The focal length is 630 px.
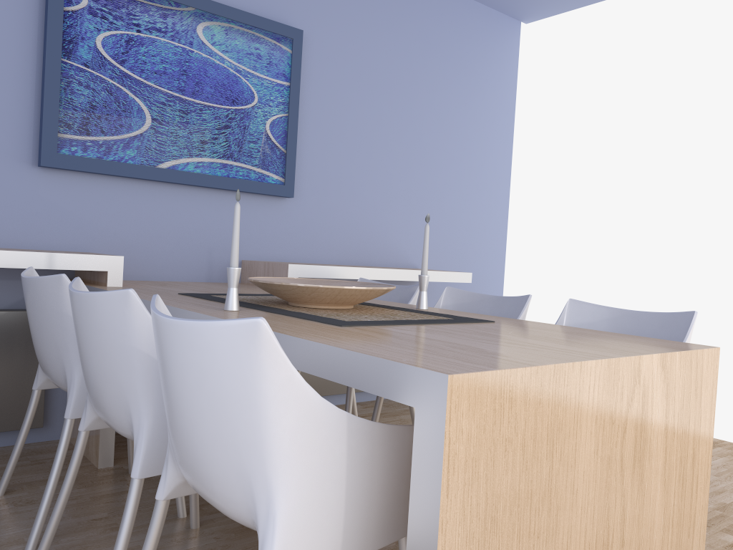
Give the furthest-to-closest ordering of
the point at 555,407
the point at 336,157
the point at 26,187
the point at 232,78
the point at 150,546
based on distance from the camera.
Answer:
the point at 336,157 > the point at 232,78 > the point at 26,187 > the point at 150,546 > the point at 555,407

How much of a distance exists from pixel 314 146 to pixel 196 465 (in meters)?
2.71

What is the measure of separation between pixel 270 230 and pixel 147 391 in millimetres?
2066

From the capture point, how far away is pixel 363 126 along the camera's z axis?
381cm

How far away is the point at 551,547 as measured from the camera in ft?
3.91

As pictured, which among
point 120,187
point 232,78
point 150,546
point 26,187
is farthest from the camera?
point 232,78

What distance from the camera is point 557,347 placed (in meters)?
1.41

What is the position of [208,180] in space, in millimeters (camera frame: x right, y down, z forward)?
(-778, -468, 3131)

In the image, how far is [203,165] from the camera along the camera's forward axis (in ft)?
10.2

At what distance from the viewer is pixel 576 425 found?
48.1 inches

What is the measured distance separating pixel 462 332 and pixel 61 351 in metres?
1.20

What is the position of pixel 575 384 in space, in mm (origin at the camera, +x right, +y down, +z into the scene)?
(398, 209, 1210)

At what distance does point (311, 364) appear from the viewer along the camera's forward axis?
4.19 feet

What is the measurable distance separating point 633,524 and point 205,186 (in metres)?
2.42

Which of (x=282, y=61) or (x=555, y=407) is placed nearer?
(x=555, y=407)

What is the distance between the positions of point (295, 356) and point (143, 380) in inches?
15.2

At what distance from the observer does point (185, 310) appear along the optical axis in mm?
1754

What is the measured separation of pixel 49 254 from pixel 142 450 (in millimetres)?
1215

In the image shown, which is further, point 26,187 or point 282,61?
point 282,61

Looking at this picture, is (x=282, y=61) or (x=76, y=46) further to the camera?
(x=282, y=61)

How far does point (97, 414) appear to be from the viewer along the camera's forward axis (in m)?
1.64

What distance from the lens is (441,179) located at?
14.0 ft

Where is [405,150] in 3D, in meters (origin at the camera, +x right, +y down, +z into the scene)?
(0.25, -0.79, 4.04)
